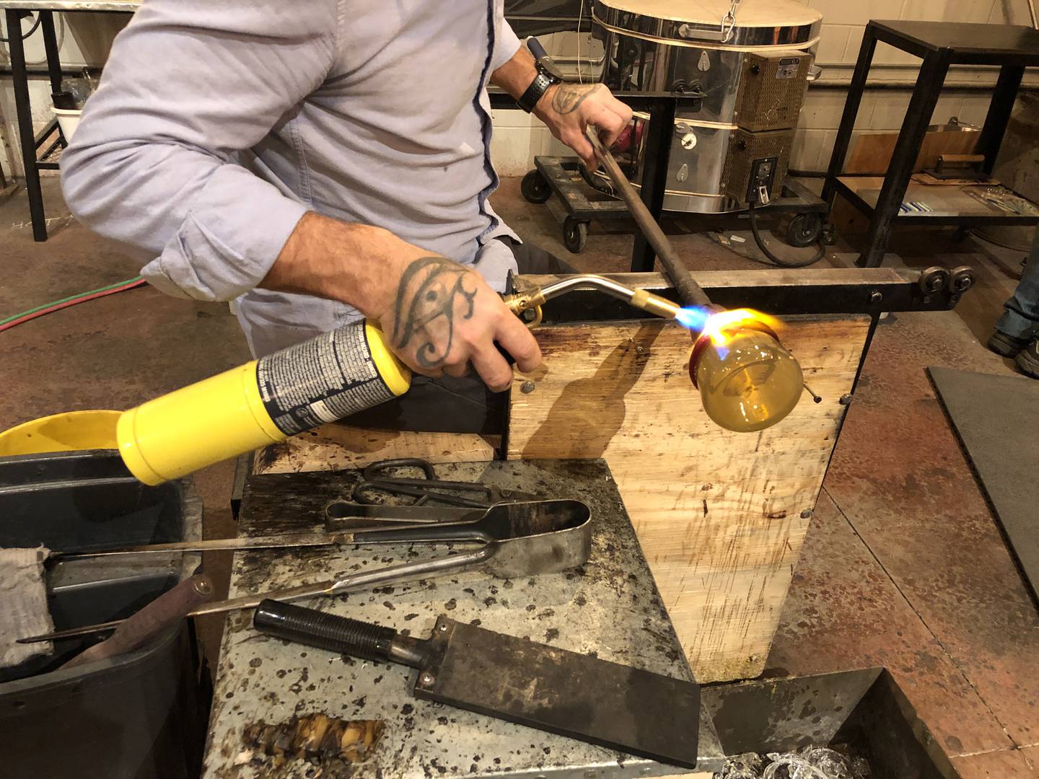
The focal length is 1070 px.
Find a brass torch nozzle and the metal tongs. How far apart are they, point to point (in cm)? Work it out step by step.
Brass torch nozzle: pixel (599, 285), depth ≈ 94.1 cm
Metal tongs: pixel (493, 554), depth ≈ 92.6 cm
Gap across the image ≈ 25.1 cm
Depth gap = 94.1 - 92.6 = 1.5 cm
Distance = √(gap across the image² + depth gap²) = √(25.1² + 1.5²) = 25.1 cm
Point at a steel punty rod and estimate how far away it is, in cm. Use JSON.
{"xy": [649, 226], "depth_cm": 116.0}
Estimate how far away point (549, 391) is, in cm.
103.9
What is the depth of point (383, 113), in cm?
101.8
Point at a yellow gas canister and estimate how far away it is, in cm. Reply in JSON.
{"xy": [261, 403], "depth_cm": 86.1}
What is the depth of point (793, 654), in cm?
144.9
